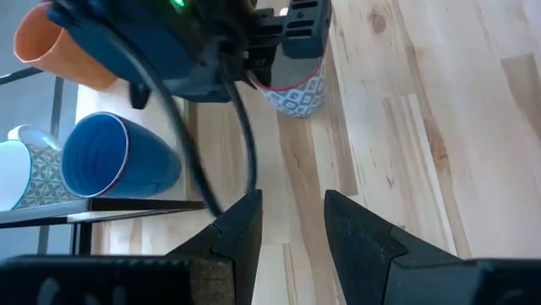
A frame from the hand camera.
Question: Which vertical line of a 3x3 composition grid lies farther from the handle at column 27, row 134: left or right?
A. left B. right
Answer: B

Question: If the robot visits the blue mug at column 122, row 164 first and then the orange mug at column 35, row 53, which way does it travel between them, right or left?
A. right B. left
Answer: B

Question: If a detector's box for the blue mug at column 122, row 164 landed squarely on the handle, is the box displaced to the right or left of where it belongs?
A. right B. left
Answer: B

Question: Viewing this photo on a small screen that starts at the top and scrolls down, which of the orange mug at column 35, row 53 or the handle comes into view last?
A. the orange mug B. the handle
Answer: B

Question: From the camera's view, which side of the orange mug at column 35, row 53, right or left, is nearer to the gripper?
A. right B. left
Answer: A

